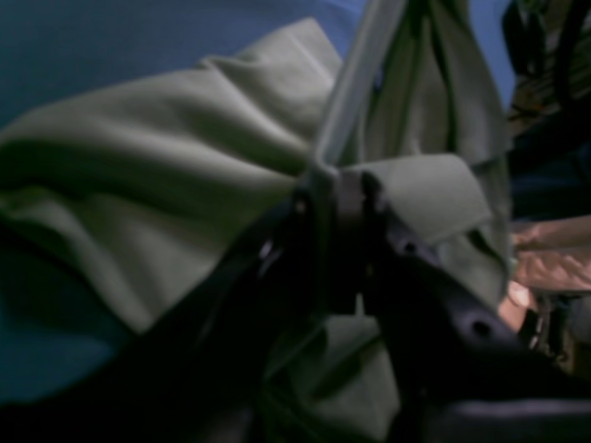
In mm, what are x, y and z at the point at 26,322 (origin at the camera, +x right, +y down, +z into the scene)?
(-92, 35, 125)

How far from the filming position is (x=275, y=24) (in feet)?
0.697

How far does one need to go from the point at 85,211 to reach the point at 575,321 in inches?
101.31

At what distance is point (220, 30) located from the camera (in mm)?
191

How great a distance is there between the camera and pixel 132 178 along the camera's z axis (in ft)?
0.451

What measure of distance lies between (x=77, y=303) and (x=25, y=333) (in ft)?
0.055

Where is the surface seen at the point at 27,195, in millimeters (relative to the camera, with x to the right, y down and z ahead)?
(-95, -9, 131)

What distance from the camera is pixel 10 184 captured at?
130 millimetres

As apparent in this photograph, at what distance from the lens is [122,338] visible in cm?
13.7

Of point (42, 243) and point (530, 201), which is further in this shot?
point (530, 201)

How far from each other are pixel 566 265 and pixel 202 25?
1779mm

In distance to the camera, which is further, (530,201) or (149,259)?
(530,201)

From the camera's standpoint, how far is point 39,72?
5.63 inches

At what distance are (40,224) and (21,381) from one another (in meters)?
0.053

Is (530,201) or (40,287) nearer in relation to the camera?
(40,287)

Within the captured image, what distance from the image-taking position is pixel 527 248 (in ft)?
5.212

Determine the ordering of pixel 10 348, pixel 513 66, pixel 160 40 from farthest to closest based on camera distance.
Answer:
pixel 513 66 → pixel 160 40 → pixel 10 348

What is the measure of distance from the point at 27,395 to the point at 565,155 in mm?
978

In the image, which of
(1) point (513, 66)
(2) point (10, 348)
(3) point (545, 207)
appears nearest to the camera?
(2) point (10, 348)

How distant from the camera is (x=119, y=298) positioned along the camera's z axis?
13.3 cm

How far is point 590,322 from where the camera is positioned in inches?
77.35

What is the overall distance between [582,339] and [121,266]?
264.4 centimetres

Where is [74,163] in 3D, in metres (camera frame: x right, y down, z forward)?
(-0.080, -0.021, 0.132)
